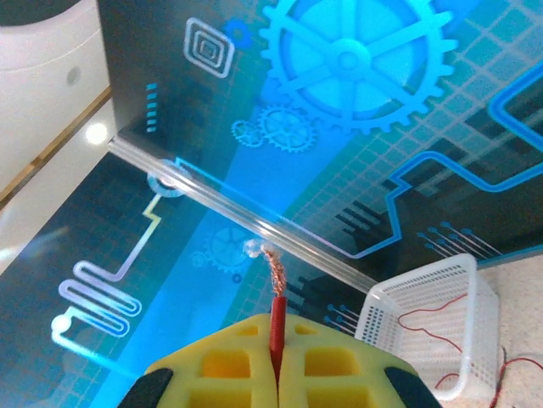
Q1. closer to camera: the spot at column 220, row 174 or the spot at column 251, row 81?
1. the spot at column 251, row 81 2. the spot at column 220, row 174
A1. 1

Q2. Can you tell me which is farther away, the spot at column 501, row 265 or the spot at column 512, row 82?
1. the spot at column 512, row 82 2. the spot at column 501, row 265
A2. 2

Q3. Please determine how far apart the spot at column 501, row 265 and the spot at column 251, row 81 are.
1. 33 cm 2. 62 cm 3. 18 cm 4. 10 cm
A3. 2

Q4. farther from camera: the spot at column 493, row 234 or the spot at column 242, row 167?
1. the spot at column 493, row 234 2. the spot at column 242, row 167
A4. 2

